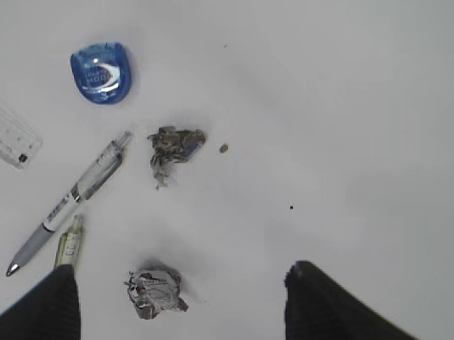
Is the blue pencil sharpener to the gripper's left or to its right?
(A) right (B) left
(B)
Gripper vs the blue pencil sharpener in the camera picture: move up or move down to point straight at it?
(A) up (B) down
(A)
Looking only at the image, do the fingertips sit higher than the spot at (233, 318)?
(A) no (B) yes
(B)
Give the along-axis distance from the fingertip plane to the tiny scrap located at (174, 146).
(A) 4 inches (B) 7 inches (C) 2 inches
(B)
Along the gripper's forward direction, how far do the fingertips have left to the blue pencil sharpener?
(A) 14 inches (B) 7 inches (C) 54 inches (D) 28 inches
(B)
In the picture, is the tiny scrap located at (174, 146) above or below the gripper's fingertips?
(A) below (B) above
(B)
